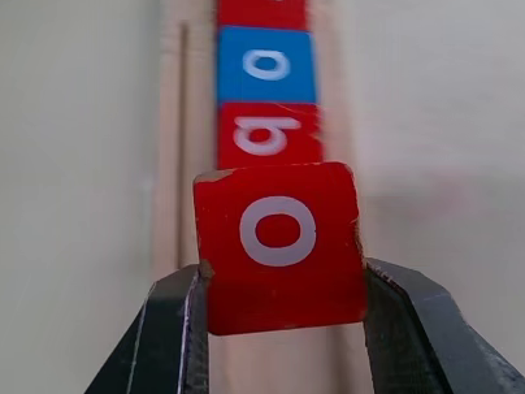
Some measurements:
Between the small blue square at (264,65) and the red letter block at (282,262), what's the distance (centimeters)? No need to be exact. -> 9
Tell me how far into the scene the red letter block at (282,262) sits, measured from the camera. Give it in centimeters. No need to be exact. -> 10
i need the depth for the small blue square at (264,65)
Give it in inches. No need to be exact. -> 6
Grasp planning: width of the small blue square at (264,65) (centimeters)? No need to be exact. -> 3
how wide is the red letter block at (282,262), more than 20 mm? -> yes
